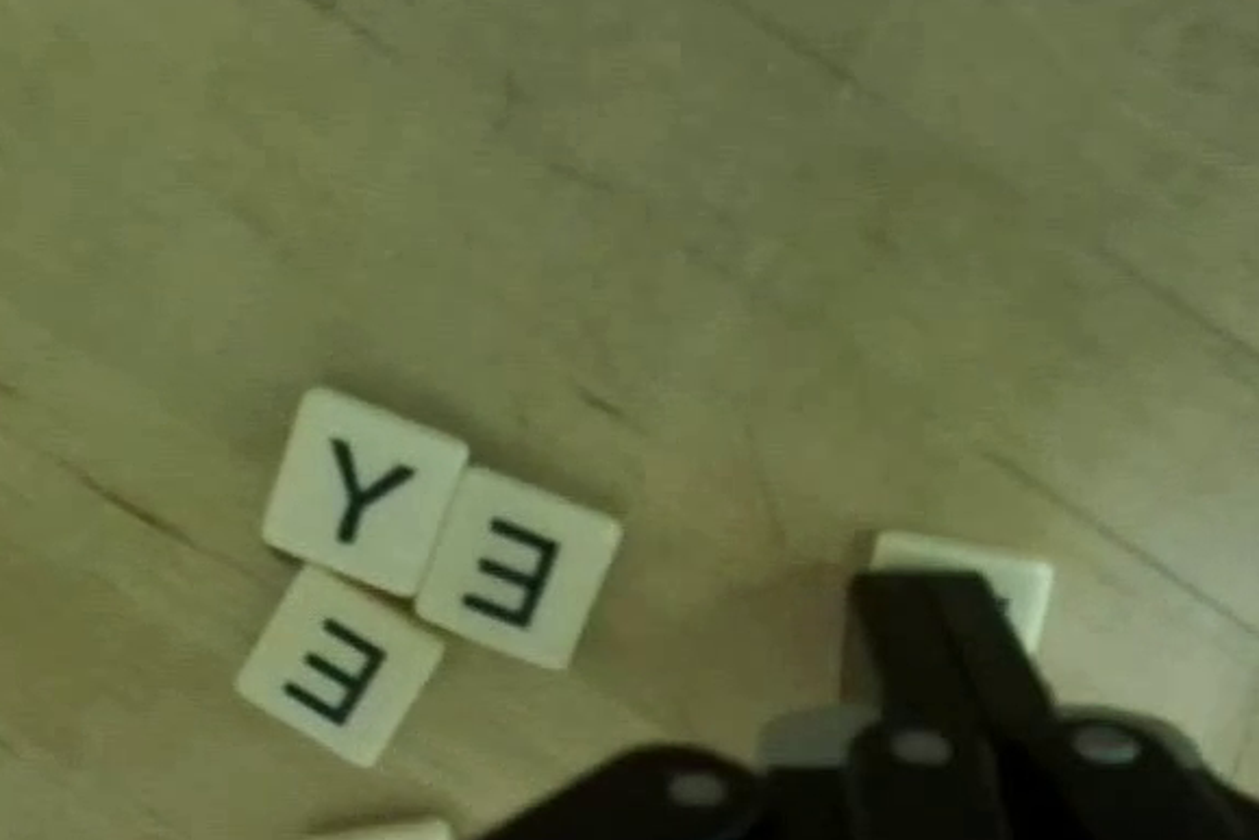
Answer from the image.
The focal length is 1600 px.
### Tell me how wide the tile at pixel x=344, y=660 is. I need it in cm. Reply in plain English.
The tile at pixel x=344, y=660 is approximately 1.9 cm in width.

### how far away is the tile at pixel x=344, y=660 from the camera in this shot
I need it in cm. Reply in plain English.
The z-distance from the camera to the tile at pixel x=344, y=660 is 18.1 cm.

